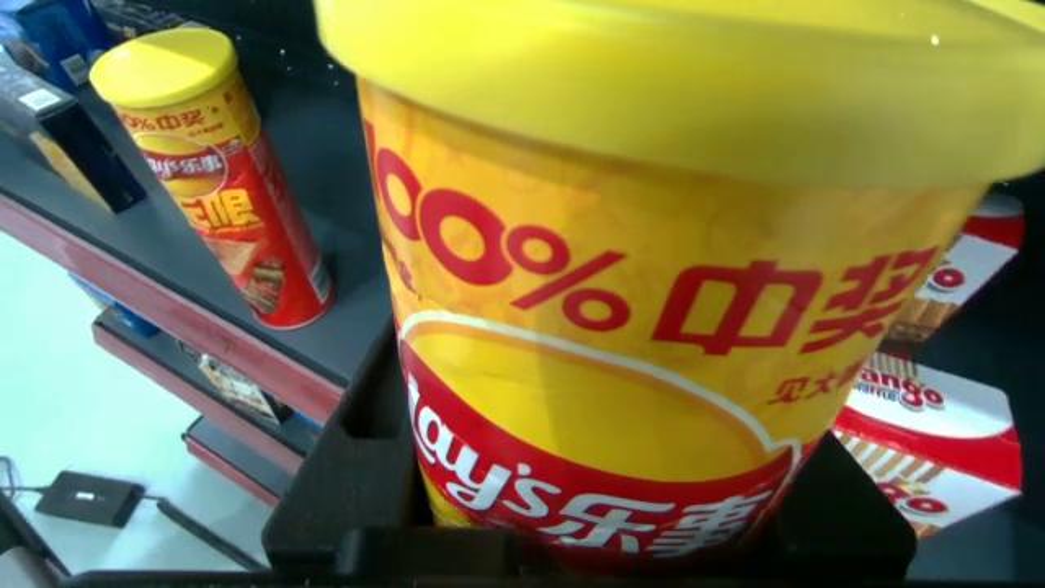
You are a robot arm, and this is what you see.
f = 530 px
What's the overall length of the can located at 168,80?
around 8.7in
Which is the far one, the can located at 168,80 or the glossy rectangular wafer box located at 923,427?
The can is the more distant one.
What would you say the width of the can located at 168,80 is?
I'd say 2.6in.
